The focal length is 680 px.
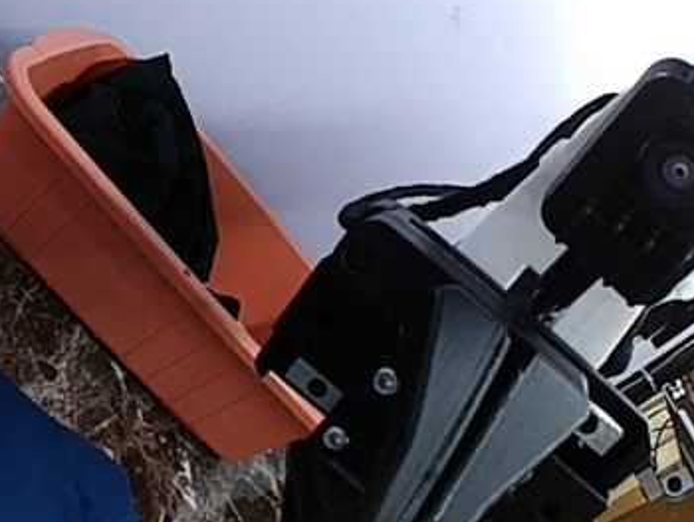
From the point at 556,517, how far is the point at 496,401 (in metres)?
0.055

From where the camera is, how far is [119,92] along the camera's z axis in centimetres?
56.5

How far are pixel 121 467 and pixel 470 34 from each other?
1.799 ft

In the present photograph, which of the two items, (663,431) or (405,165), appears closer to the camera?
(405,165)

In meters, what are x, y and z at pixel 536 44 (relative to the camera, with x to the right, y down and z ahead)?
(0.207, -0.235, 0.699)

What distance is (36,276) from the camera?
0.464m

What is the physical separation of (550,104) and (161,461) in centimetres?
54.5

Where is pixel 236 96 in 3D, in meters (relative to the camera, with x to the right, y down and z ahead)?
(-0.116, -0.179, 0.716)

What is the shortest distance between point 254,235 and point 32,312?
29.6 centimetres

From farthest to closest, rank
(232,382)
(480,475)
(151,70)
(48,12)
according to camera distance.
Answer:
1. (48,12)
2. (151,70)
3. (232,382)
4. (480,475)

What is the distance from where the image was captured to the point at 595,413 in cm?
16.9

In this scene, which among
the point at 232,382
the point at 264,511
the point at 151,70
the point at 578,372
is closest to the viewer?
the point at 578,372

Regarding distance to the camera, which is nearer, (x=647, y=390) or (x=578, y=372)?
(x=578, y=372)

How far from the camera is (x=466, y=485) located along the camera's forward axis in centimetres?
12.3

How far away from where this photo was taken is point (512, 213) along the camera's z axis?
17.3cm

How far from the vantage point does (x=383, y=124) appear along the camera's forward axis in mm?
729

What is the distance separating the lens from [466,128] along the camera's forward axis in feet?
2.396

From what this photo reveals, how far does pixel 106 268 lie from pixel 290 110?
1.125 feet

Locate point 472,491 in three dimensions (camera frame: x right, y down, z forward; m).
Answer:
(0.024, 0.043, 0.123)

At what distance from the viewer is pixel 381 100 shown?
2.363 ft

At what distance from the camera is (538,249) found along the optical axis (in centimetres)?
17.2

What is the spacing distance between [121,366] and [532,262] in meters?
0.395

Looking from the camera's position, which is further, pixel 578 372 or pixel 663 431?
pixel 663 431
